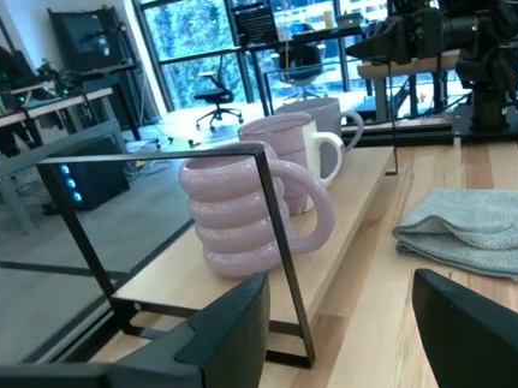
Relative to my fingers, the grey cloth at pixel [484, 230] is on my right.
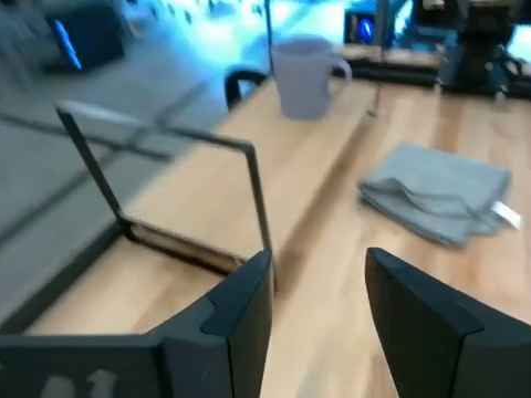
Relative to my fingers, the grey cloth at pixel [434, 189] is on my right.
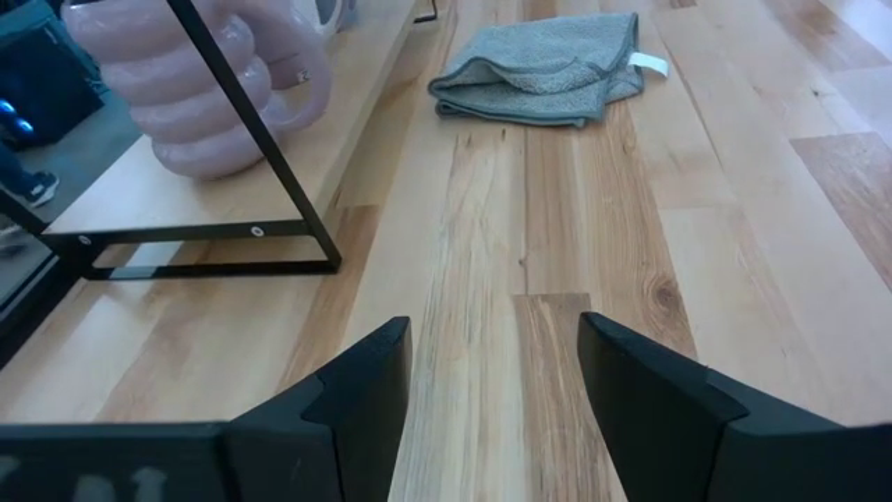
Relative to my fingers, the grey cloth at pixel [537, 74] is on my right.
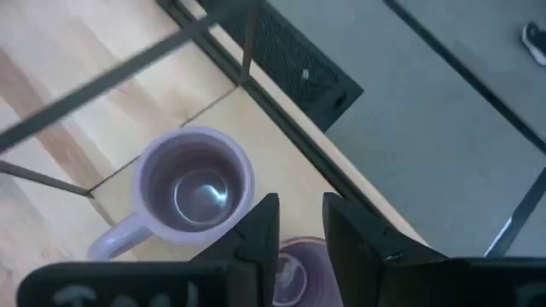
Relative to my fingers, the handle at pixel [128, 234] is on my left.
